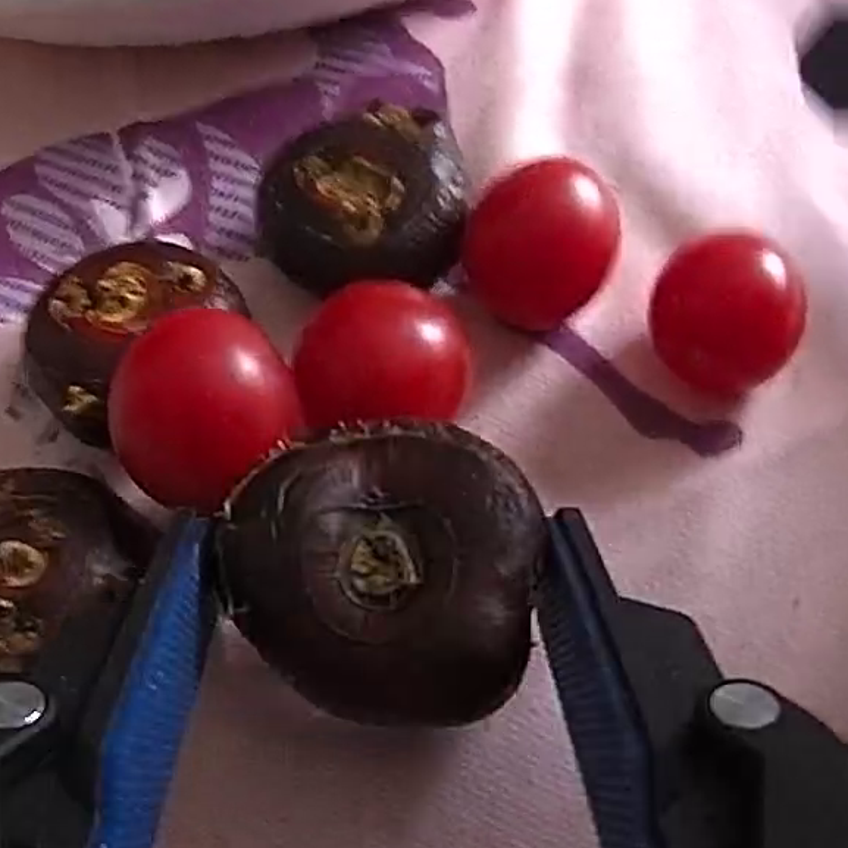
[request] What distance is the dark fruit at pixel [374, 554] from the camera at? Round it.
[reply] 11 cm
[request] check: width of the dark fruit at pixel [374, 554] < 2 cm? Yes or no?
[reply] no
[request] How far off is the red tomato at pixel [203, 396] from whoever took this picture? Round it.
[reply] 13 cm
